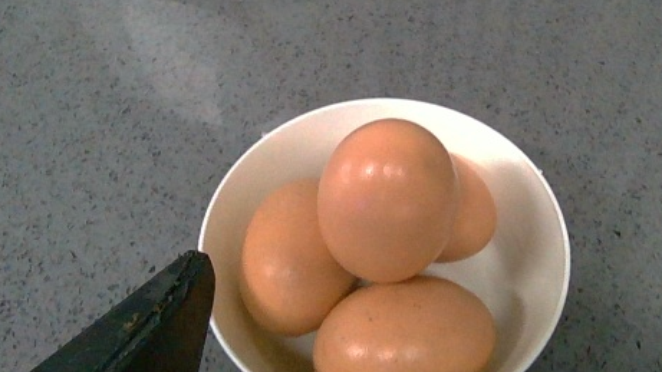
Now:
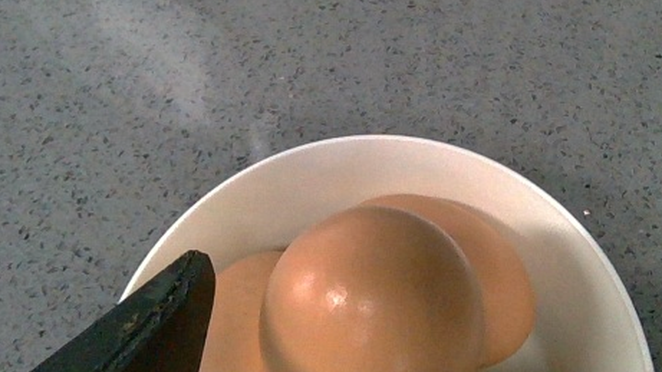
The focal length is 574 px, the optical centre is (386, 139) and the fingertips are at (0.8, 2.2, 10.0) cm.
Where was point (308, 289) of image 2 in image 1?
[349, 167]
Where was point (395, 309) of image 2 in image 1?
[405, 177]
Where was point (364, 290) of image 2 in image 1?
[385, 165]
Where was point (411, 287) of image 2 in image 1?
[414, 164]
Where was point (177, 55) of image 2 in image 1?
[225, 50]
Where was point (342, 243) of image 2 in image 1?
[371, 139]
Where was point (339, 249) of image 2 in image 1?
[369, 142]
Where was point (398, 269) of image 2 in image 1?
[407, 154]
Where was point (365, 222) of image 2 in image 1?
[387, 126]
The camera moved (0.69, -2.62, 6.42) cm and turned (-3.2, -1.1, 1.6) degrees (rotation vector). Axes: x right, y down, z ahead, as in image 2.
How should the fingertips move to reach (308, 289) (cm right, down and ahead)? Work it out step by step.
In image 1: (349, 167)
Lens distortion: small
With the camera's turn undone = (349, 167) rotated by (3.2, 1.1, -1.6) degrees = (360, 136)
Shift in y = 136 − 289 = -153 px
Pixels from centre = 136 − 139 = -3 px
Depth = (focal length × move down − pixels from centre × move ahead) ÷ shift = (574 × (-2.62) − (-3) × 6.42) ÷ (-153) = (-1503.88 − (-19.26)) ÷ (-153) = -1484.62 ÷ (-153) = 9.7 cm
Right of the camera = (x − centre x) × depth ÷ focal length = (308 − 386) × 9.7 ÷ 574 = -1.3 cm
Down from the camera = (y − centre y) × depth ÷ focal length = (289 − 139) × 9.7 ÷ 574 = 2.5 cm
Offset = (right, down, depth) − fingertips = (-1.3, 2.5, 9.7) − (0.8, 2.2, 10.0) = (-2.1, 0.3, -0.3) cm
Between the fingers? maybe
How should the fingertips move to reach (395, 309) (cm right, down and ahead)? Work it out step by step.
In image 1: (405, 177)
Lens distortion: small
With the camera's turn undone = (405, 177) rotated by (3.2, 1.1, -1.6) degrees = (417, 144)
Shift in y = 144 − 309 = -165 px
Pixels from centre = 144 − 139 = 5 px
Depth = (focal length × move down − pixels from centre × move ahead) ÷ shift = (574 × (-2.62) − 5 × 6.42) ÷ (-165) = (-1503.88 − 32.1) ÷ (-165) = -1535.98 ÷ (-165) = 9.3 cm
Right of the camera = (x − centre x) × depth ÷ focal length = (395 − 386) × 9.3 ÷ 574 = 0.1 cm
Down from the camera = (y − centre y) × depth ÷ focal length = (309 − 139) × 9.3 ÷ 574 = 2.8 cm
Offset = (right, down, depth) − fingertips = (0.1, 2.8, 9.3) − (0.8, 2.2, 10.0) = (-0.7, 0.6, -0.7) cm
Between the fingers? yes
